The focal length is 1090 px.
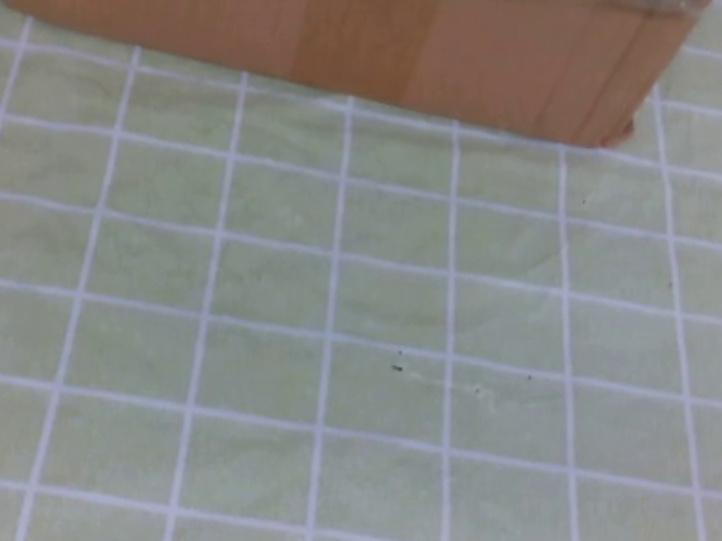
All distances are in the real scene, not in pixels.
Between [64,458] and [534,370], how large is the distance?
0.189 meters

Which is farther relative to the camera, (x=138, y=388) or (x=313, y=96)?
(x=313, y=96)

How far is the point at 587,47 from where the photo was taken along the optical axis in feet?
1.534

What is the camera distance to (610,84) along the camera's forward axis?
1.589 ft

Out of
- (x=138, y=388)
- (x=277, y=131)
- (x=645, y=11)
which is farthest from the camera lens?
(x=277, y=131)

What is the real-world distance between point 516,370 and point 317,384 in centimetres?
8.3

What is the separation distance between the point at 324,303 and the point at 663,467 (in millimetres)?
147

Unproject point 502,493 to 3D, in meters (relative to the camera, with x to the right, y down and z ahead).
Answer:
(0.053, 0.084, 0.414)

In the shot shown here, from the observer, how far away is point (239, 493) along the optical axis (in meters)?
0.390

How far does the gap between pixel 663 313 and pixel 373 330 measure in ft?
0.421

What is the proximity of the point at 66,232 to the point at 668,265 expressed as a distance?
0.259m

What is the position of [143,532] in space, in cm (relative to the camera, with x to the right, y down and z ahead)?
(-7.6, 9.2, 37.5)

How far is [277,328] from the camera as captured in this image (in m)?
0.432

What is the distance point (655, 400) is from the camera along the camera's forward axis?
1.485 ft

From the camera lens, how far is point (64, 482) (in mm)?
378

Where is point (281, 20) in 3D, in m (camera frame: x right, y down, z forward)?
(-0.034, -0.106, 0.473)

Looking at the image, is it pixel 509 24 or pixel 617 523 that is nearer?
pixel 617 523

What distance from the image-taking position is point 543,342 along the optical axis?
456 mm

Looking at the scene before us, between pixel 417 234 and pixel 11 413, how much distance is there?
18.5 cm

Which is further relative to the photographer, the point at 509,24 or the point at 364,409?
the point at 509,24

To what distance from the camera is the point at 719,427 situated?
452mm

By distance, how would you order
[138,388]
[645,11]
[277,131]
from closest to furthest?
[138,388] → [645,11] → [277,131]

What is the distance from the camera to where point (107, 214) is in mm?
444
